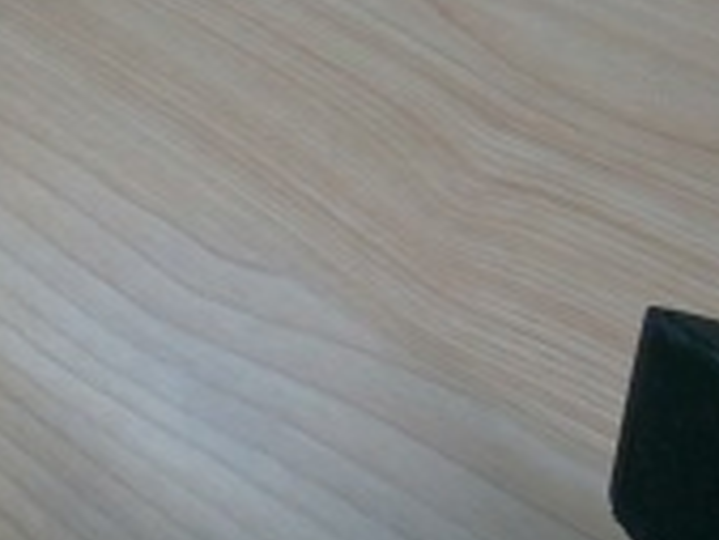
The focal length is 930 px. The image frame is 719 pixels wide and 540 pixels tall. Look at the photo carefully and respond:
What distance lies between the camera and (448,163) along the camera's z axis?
0.201 metres

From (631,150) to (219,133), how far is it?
0.087m

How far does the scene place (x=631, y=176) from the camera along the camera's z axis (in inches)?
8.03

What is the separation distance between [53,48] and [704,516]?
0.177 m

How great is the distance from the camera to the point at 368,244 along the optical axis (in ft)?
0.606

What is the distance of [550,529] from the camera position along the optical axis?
0.151 meters

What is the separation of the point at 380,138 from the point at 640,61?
0.066 m

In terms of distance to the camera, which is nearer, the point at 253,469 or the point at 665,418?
the point at 665,418

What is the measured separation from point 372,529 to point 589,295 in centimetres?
6.4

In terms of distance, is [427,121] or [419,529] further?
[427,121]

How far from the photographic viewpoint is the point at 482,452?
158mm

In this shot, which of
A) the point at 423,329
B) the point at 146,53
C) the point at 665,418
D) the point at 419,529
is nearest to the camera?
the point at 665,418

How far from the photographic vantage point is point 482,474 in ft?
0.511

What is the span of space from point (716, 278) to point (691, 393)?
10.1cm

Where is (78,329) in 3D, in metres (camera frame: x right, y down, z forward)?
(-0.052, 0.011, 0.164)

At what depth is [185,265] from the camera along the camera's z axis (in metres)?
0.177

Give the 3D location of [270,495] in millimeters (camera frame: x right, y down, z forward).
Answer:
(-15, 37, 148)

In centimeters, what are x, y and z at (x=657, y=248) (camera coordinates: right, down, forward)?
(5.6, -0.4, 19.2)

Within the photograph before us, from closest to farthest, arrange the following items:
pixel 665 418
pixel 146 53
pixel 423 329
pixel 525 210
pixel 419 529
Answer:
pixel 665 418 → pixel 419 529 → pixel 423 329 → pixel 525 210 → pixel 146 53

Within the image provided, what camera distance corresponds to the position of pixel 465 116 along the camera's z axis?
211 millimetres

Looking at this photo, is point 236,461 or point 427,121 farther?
point 427,121

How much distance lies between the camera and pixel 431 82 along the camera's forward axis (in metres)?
0.217

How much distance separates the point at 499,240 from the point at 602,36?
72 mm
